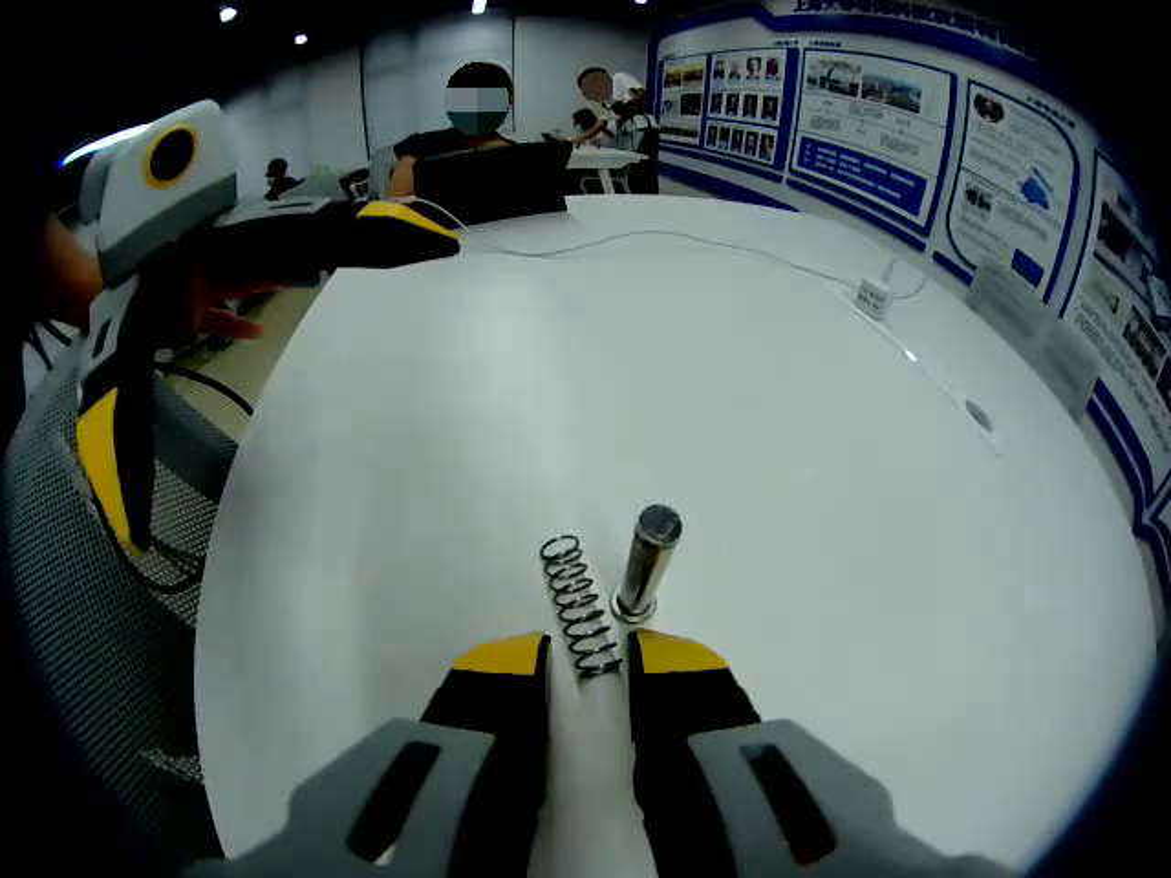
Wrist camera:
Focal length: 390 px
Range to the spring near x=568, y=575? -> Depth: 13.9 centimetres.
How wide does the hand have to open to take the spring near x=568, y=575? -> 1.6 centimetres, roughly.
